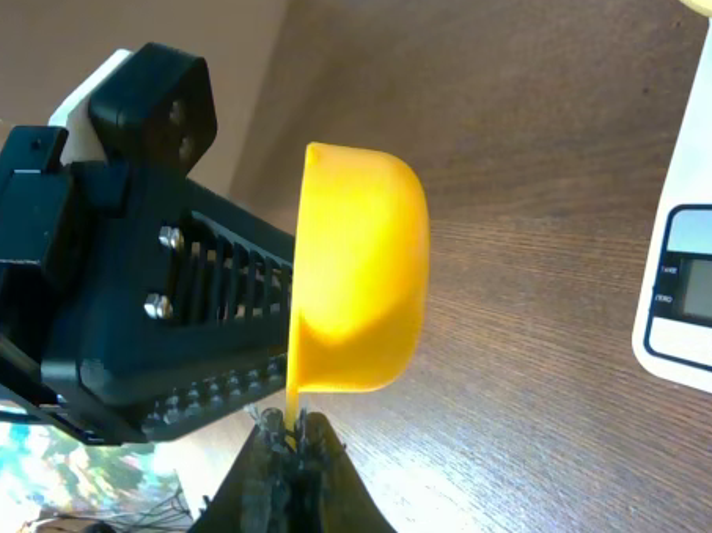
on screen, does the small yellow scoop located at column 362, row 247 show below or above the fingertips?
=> above
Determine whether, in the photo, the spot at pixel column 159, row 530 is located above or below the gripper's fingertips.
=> below
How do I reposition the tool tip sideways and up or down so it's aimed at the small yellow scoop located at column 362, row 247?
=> right: 0.013 m, up: 0.027 m
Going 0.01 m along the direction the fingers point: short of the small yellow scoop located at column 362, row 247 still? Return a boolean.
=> true
